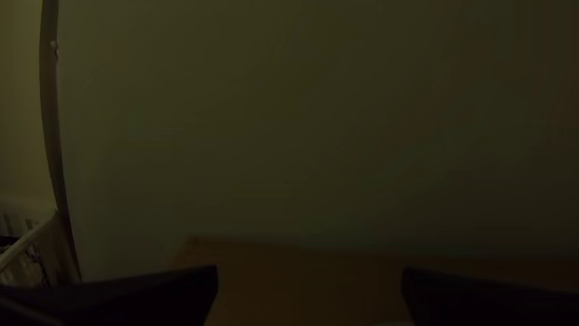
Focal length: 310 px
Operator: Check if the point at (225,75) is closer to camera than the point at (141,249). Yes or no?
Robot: yes
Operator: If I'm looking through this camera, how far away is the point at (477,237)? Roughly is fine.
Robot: 0.58 m
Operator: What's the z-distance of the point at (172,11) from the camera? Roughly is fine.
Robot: 0.50 m
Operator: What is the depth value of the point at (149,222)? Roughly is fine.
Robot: 0.64 m
